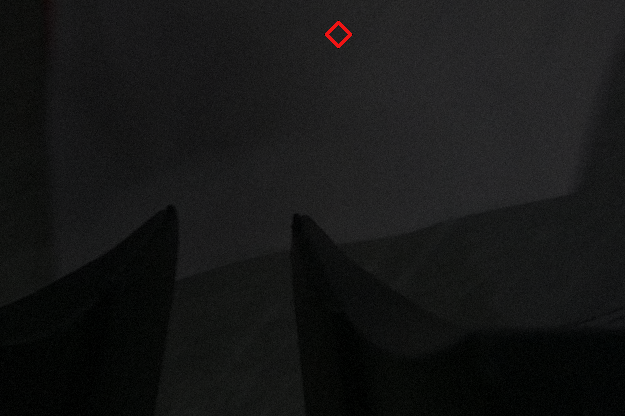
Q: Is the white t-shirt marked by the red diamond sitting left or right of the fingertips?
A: Right.
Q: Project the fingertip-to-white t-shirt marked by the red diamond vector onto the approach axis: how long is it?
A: ~7.6cm.
